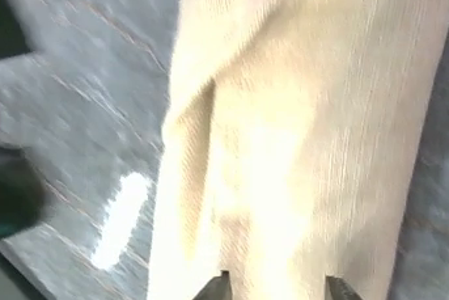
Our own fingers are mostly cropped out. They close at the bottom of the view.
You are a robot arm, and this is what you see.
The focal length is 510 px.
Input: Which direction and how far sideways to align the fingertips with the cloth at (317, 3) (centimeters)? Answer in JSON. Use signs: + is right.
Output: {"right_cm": 1.1}
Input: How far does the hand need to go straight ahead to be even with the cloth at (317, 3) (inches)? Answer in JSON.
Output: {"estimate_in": 1.8}
